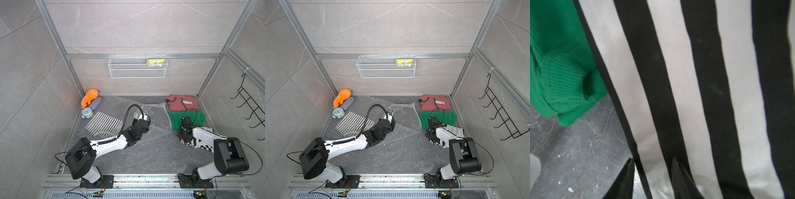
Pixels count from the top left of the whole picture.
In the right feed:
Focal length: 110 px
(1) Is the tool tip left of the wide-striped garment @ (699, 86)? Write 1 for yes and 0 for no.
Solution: 1
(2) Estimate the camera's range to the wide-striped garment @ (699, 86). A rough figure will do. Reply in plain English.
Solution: Depth: 0.08 metres.
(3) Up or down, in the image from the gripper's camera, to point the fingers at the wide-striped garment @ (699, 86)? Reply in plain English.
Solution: Up, in its own frame.
